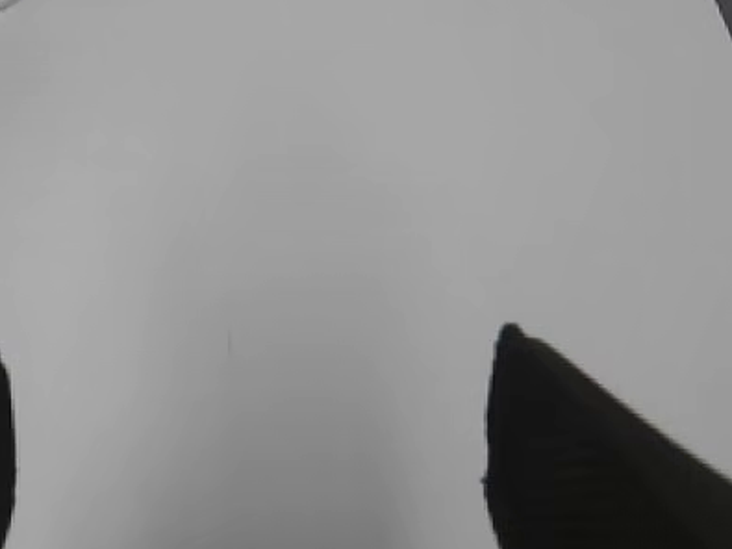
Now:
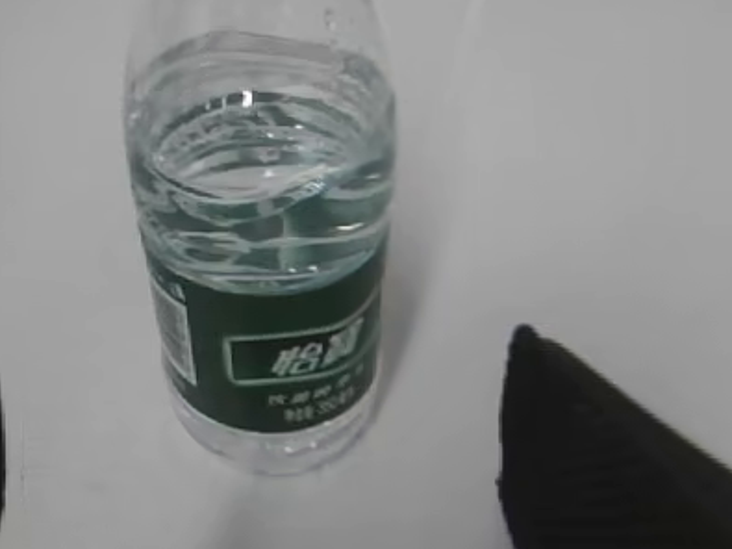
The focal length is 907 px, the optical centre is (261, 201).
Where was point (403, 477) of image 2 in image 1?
[51, 5]
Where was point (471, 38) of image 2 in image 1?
out of view
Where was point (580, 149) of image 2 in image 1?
out of view
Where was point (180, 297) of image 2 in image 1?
out of view
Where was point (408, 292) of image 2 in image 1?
out of view
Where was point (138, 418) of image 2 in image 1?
out of view
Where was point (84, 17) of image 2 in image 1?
out of view
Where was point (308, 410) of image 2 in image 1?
out of view
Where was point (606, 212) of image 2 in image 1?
out of view
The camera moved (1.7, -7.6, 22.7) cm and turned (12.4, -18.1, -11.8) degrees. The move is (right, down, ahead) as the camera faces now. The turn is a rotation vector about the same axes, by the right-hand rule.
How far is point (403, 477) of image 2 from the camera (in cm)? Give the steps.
In image 1: (51, 5)
Lens distortion: small
Corrected for the turn = (51, 5) rotated by (-12.4, 18.1, 11.8) degrees = (365, 198)
Disparity in y = 198 - 477 = -279 px
Pixels from centre = 198 - 201 = -3 px
Depth = (focal length * move down - pixels from centre * move ahead) / disparity = (907 * (-7.6) - (-3) * 22.7) / (-279) = (-6893.2 - (-68.1)) / (-279) = -6825.1 / (-279) = 24.5 cm
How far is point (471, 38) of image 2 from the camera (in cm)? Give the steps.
In image 1: out of view, so can't triangulate
Depth: about 40.9 cm
